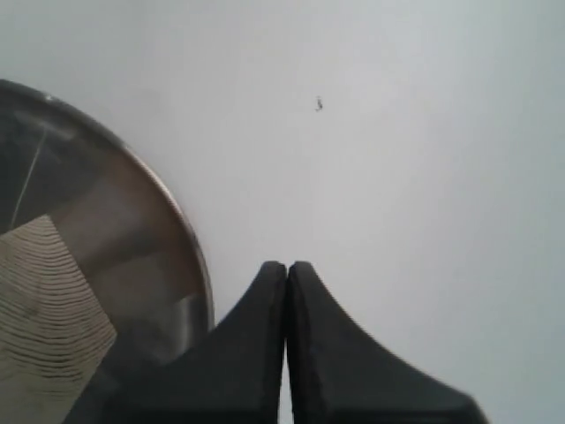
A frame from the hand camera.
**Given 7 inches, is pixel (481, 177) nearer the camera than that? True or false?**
false

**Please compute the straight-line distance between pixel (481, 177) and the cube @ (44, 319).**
10.3 inches

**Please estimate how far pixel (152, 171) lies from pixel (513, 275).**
8.6 inches

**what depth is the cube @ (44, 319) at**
9.7 inches

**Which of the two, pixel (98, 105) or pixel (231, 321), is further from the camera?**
pixel (98, 105)

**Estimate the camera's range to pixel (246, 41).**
9.0 inches

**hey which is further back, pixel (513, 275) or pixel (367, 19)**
pixel (513, 275)

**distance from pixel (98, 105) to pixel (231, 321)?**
7.2 inches

